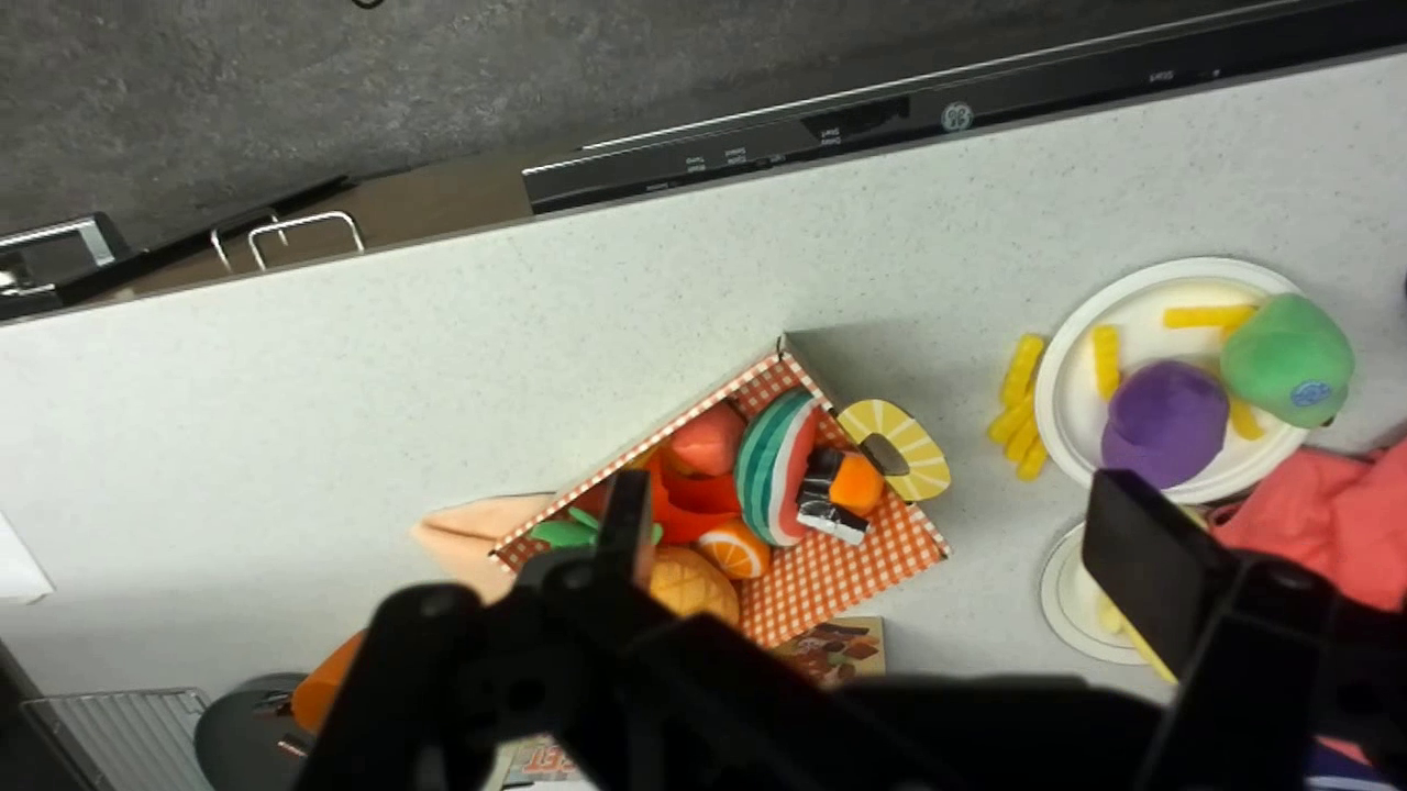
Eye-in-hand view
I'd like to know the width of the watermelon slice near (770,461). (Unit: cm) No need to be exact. about 5 cm
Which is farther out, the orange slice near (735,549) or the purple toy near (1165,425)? the orange slice
